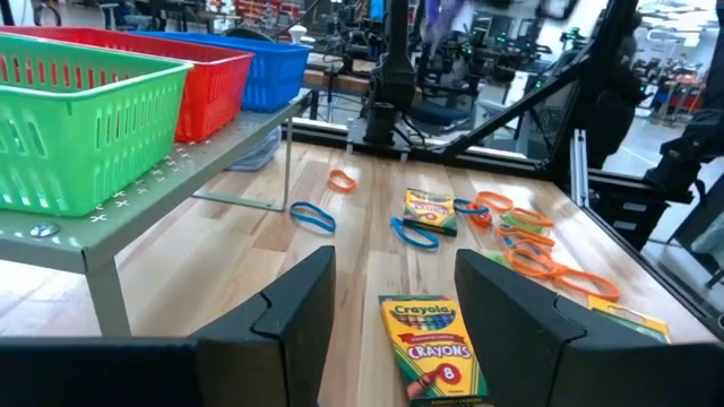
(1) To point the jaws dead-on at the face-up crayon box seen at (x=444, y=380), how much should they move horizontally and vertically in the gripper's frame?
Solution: The gripper should go 50 mm right and 165 mm down.
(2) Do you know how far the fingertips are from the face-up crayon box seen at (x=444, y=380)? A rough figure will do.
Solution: Around 210 mm, I'd say.
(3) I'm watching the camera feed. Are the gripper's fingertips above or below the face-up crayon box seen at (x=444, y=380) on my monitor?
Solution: In the image, the gripper's fingertips are above the face-up crayon box seen at (x=444, y=380).
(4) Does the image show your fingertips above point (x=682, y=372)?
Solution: Yes.
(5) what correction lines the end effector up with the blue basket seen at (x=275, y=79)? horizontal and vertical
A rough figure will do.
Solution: Slide 100 mm left and 50 mm up.
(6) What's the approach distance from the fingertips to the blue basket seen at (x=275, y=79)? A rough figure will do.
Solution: 288 mm along the approach axis.
